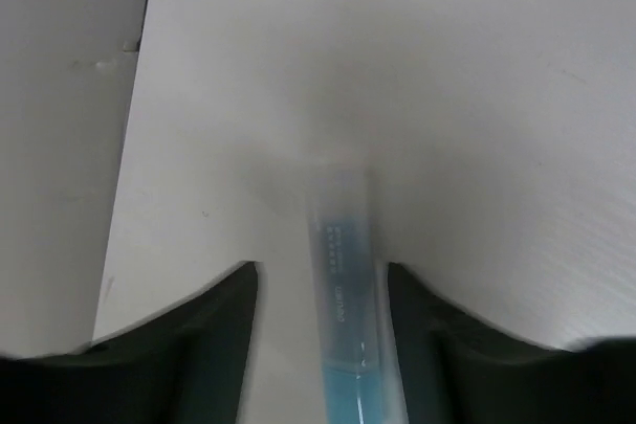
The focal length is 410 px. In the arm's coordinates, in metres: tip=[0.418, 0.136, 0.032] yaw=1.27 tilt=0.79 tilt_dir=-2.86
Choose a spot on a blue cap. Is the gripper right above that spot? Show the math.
Blue cap: pixel (354, 414)
Going straight down, the gripper lands at: (338, 260)
Error right in the image ≈ 0.010 m
Error up in the image ≈ -0.065 m
Image right, in the arm's axes = (cos(yaw), sin(yaw)) = (cos(1.27), sin(1.27)) = (0.296, 0.955)
Image up, in the arm's axes = (-sin(yaw), cos(yaw)) = (-0.955, 0.296)
Move = error right · image right + error up · image up = 0.010 · (0.296, 0.955) + (-0.065) · (-0.955, 0.296) = (0.065, -0.010) m
Goal = tip + move = (0.418, 0.136) + (0.065, -0.010) = (0.483, 0.126) m
Distance to move = √(0.065² + (-0.010)²) = 0.066 m
Lined up (within 0.02 m)? 0.066 ≥ 0.02, so no
